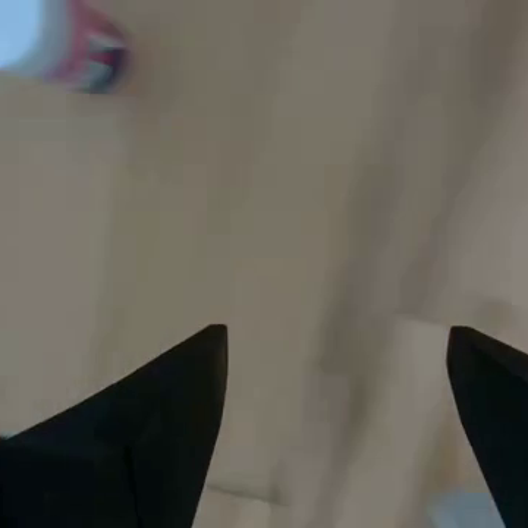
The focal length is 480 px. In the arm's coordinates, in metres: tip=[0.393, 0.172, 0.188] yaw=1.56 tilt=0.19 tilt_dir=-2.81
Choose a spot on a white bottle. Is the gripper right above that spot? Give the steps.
White bottle: pixel (41, 38)
Where the gripper would land: (340, 247)
Offset right in the picture ≈ -0.107 m
Offset up in the picture ≈ 0.090 m
Picture right, in the arm's axes = (cos(yaw), sin(yaw)) = (cos(1.56), sin(1.56)) = (0.011, 1.000)
Picture up, in the arm's axes = (-sin(yaw), cos(yaw)) = (-1.000, 0.011)
Move = offset right × picture right + offset up × picture up = -0.107 × (0.011, 1.000) + 0.090 × (-1.000, 0.011) = (-0.091, -0.106) m
New position = tip + move = (0.393, 0.172) + (-0.091, -0.106) = (0.302, 0.066) m
Length of the move = √((-0.091)² + (-0.106)²) = 0.140 m
Lined up (within 0.02 m)? 0.140 ≥ 0.02, so no
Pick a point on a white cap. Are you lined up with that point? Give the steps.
White cap: pixel (9, 34)
Where the gripper would land: (340, 247)
Offset right in the picture ≈ -0.113 m
Offset up in the picture ≈ 0.089 m
Picture right, in the arm's axes = (cos(yaw), sin(yaw)) = (cos(1.56), sin(1.56)) = (0.011, 1.000)
Picture up, in the arm's axes = (-sin(yaw), cos(yaw)) = (-1.000, 0.011)
Move = offset right × picture right + offset up × picture up = -0.113 × (0.011, 1.000) + 0.089 × (-1.000, 0.011) = (-0.090, -0.112) m
New position = tip + move = (0.393, 0.172) + (-0.090, -0.112) = (0.303, 0.060) m
Length of the move = √((-0.090)² + (-0.112)²) = 0.144 m
Lined up (within 0.02 m)? 0.144 ≥ 0.02, so no
